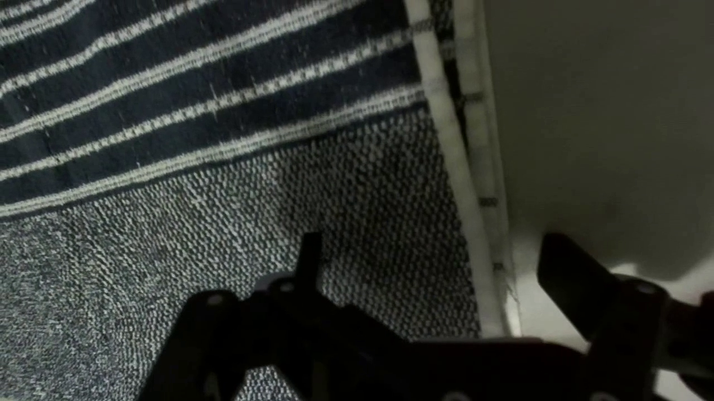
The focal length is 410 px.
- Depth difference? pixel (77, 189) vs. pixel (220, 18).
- 5.0 cm
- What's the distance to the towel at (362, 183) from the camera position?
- 15.7 cm
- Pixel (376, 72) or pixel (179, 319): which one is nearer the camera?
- Pixel (179, 319)
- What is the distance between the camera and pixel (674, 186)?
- 13.9 cm
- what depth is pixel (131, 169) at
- 19.6 cm
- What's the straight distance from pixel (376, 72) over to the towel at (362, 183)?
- 4.1 cm
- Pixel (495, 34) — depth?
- 14.1 cm
